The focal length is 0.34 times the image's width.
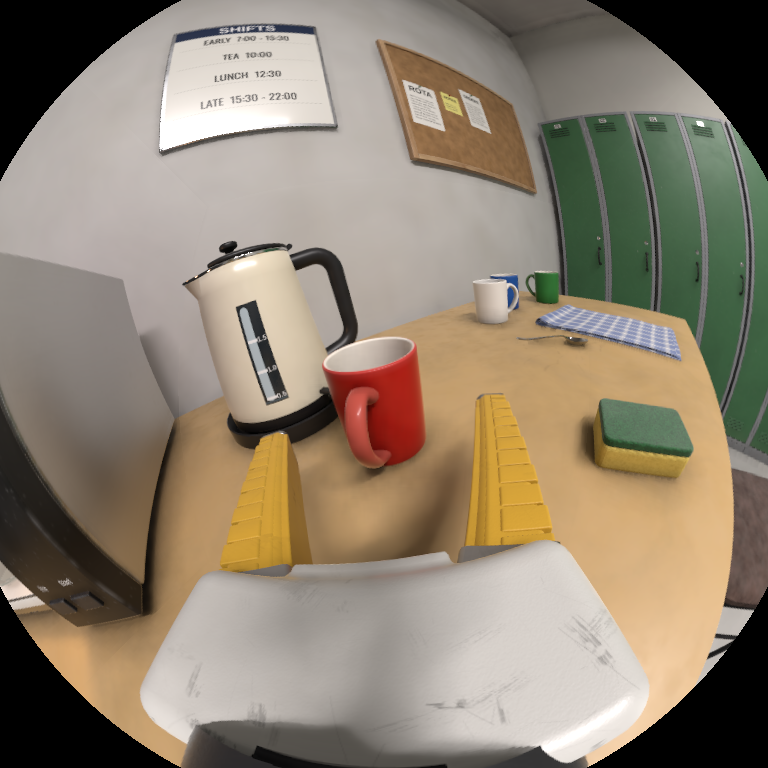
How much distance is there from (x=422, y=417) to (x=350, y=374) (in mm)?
81

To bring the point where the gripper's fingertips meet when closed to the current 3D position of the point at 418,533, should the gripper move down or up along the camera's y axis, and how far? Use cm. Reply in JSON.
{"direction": "down", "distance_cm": 7.0}

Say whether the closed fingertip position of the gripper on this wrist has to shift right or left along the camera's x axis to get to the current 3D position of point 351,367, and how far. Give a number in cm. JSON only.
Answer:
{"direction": "left", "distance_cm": 3.1}

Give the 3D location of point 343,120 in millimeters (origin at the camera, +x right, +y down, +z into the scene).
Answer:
(-108, -706, 440)

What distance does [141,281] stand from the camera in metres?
0.339

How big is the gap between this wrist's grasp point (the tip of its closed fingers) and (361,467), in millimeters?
81

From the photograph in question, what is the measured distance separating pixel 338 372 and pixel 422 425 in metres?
0.090

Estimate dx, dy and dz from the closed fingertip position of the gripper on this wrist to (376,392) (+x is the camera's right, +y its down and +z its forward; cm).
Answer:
(-0.5, -2.6, 2.0)

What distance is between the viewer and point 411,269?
2.306 feet

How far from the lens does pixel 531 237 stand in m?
1.037

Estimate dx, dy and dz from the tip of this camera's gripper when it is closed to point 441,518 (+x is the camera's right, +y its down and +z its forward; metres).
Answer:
(0.041, 0.063, 0.000)

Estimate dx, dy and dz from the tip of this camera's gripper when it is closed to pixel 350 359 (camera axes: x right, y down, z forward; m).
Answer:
(-0.031, -0.056, 0.083)

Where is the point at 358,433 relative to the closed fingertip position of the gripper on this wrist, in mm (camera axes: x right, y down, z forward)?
(-15, -1, -3)

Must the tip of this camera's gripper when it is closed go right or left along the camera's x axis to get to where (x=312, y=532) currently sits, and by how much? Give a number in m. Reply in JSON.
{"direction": "left", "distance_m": 0.053}

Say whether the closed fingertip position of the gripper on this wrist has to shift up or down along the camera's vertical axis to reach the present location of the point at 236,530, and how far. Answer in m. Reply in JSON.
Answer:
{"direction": "down", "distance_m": 0.017}

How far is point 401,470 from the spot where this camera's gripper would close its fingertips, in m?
0.070

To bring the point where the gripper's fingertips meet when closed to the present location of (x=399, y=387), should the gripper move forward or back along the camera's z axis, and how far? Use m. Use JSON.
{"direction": "forward", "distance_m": 0.027}

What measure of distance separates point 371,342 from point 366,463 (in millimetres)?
119

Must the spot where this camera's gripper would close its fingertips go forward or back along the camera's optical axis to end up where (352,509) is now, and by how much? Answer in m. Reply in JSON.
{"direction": "forward", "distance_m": 0.022}

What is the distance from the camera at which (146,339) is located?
379mm
